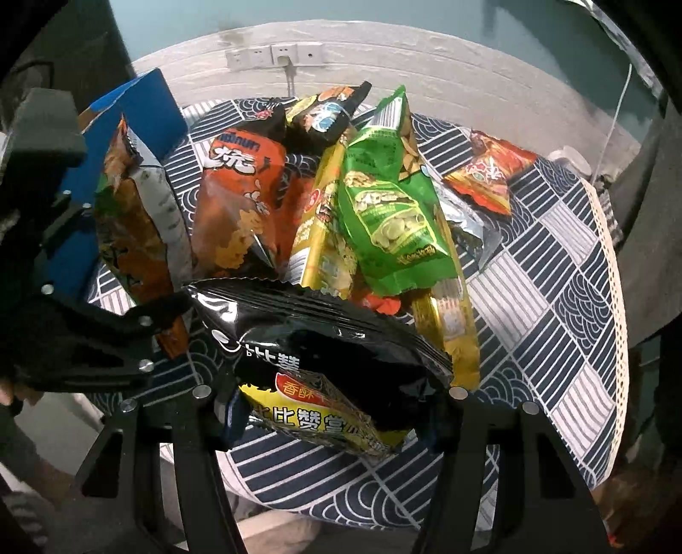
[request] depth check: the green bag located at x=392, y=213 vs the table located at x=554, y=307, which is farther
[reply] The table
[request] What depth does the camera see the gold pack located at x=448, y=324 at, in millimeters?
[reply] 156 millimeters
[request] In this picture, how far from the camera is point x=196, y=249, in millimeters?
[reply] 163 millimeters
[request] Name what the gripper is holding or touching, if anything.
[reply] A black and yellow snack bag
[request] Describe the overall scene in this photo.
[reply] A collection of colorful snack packages lies on a table covered with a navy and white patterned cloth. Black gripper parts reach in from the left and bottom of the view, and a blue box stands at the left side of the table. Behind the table is a wall with a white brick-patterned lower section, power outlets and a blue-green upper part.
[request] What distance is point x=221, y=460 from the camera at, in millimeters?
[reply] 127 millimeters
